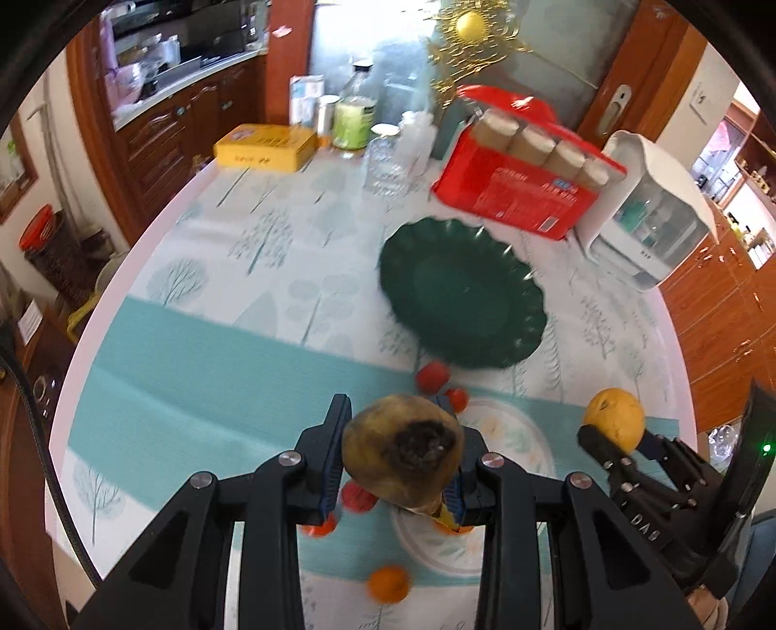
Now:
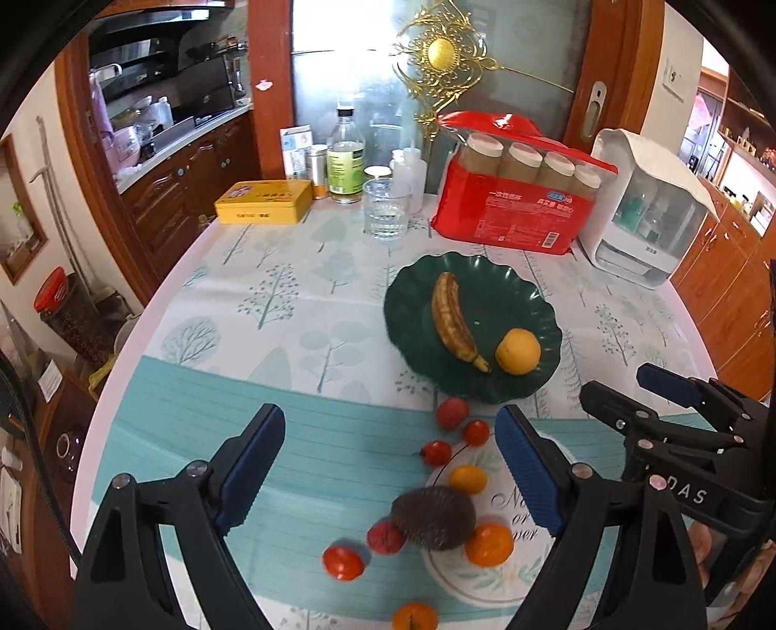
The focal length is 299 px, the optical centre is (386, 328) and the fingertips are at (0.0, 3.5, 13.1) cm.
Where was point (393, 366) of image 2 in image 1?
[379, 324]
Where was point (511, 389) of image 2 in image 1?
[493, 361]
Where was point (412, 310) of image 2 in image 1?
[406, 269]
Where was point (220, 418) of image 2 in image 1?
[203, 365]
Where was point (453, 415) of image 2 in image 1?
[433, 380]
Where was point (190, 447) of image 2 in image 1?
[170, 392]
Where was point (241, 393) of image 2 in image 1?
[225, 339]
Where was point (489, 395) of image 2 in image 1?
[471, 364]
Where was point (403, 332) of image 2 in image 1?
[395, 290]
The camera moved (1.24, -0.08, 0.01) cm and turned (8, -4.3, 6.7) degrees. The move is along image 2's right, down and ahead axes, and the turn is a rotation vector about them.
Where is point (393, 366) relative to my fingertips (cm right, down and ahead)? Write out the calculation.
In image 1: (379, 324)
Lens distortion: small
With the camera's turn undone = (379, 324) rotated by (-8, 4.3, -6.7) degrees = (404, 365)
Parallax in x = 404 - 393 = 11 px
Pixels from centre = 404 - 386 = 18 px
Depth = (focal length * move right - pixels from centre * move ahead) / parallax = (299 * 1.24 - 18 * 0.01) / 11 = (370.76 - 0.18) / 11 = 370.58 / 11 = 33.7 cm
Right of the camera = (x - centre x) * depth / focal length = (393 - 386) * 33.7 / 299 = 0.8 cm
Down from the camera = (y - centre y) * depth / focal length = (366 - 328) * 33.7 / 299 = 4.3 cm
From the fingertips = (right, down, depth) - fingertips = (0.8, 4.3, 33.7) - (0.0, 3.5, 13.1) = (0.8, 0.8, 20.6) cm
Between the fingers? no
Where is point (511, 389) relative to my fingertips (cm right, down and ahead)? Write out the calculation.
In image 1: (493, 361)
Lens distortion: too large to triangulate
Estimated depth ~ 31.4 cm
Right of the camera ~ 14.3 cm
Down from the camera ~ 7.0 cm
From the fingertips = (right, down, depth) - fingertips = (14.3, 7.0, 31.4) - (0.0, 3.5, 13.1) = (14.3, 3.5, 18.3) cm
Between the fingers? no
